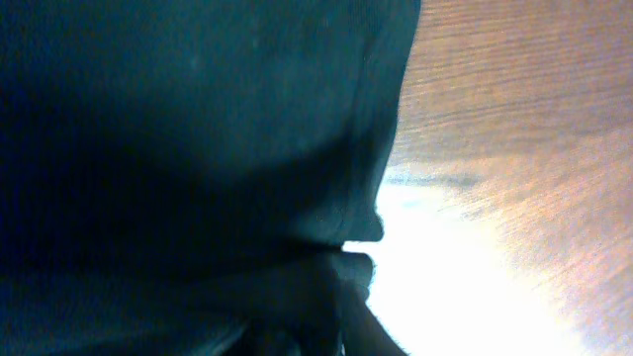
**The cloth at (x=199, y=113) — how much sideways and how much up or down to line up? Use cm. Answer in JSON. Positive means right and up.**
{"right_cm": -3.8, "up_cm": 4.6}

**What's the approach distance from the fingertips to the cloth? Use cm. Answer in JSON.**
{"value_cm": 3.3}

